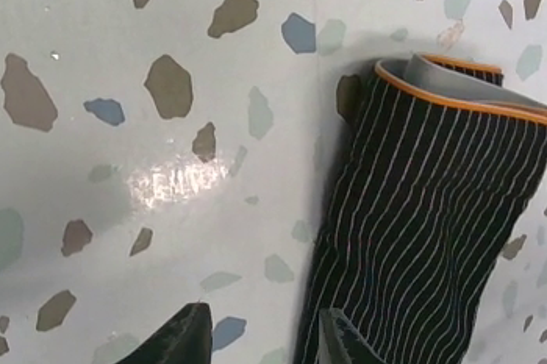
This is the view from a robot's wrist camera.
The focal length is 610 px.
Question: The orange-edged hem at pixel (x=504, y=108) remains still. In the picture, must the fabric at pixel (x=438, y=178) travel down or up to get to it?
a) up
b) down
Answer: a) up

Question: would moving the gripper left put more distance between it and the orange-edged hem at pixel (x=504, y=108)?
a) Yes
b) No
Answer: a) Yes

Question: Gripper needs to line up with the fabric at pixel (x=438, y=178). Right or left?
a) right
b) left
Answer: a) right

